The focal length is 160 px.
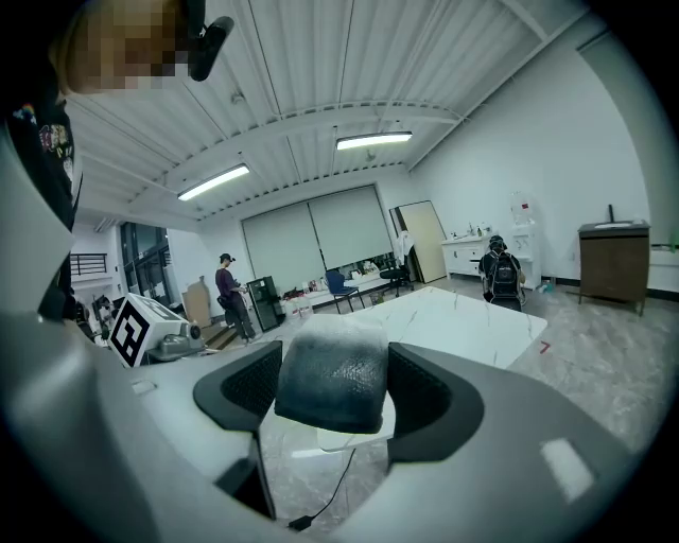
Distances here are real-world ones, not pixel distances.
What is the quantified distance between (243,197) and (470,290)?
4899 mm

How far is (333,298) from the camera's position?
147.44 inches

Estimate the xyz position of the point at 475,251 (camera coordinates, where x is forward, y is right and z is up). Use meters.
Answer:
(2.168, 2.268, 0.254)

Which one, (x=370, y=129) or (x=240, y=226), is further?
(x=240, y=226)

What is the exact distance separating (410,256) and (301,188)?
3.02m

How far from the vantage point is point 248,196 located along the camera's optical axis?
3.33 metres

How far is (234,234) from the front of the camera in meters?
3.58

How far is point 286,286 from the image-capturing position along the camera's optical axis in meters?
3.93

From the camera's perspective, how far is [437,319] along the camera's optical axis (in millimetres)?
571

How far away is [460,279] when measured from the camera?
2.69m

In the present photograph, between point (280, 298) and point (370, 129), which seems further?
point (280, 298)

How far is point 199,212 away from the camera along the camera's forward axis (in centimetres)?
303.8

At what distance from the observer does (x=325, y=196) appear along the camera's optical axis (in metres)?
3.86

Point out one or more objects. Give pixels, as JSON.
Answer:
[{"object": "person", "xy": [229, 293]}]

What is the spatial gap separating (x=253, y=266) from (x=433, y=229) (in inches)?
177.69

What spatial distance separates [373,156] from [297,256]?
2.76m

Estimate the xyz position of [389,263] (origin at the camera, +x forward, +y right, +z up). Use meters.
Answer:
(3.868, 1.278, 0.092)

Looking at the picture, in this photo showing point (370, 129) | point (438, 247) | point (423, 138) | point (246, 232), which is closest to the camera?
point (370, 129)
